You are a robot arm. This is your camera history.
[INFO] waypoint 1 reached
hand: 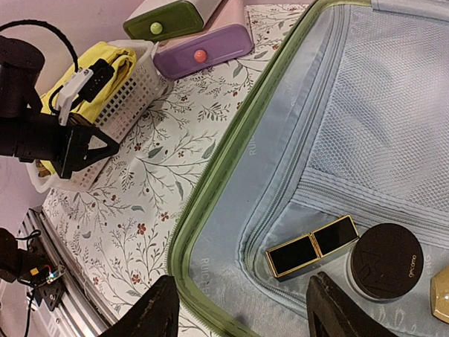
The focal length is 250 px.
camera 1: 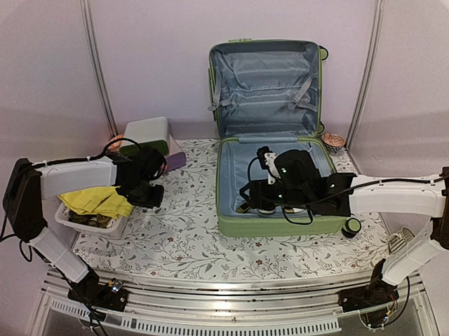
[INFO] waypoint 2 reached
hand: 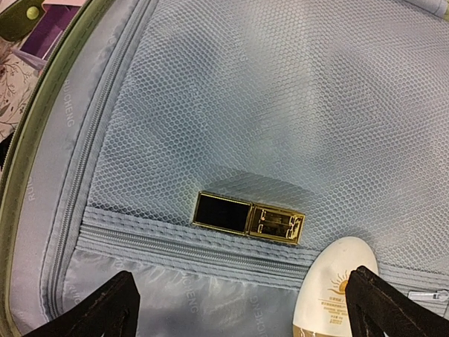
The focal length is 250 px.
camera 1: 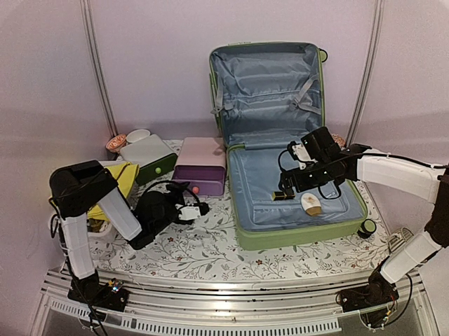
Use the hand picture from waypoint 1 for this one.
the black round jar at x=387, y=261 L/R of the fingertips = Right
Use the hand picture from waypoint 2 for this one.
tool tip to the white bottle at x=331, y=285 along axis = 40 millimetres
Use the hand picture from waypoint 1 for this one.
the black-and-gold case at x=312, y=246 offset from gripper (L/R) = Right by 56 millimetres
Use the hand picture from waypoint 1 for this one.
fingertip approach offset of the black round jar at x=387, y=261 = 49 millimetres
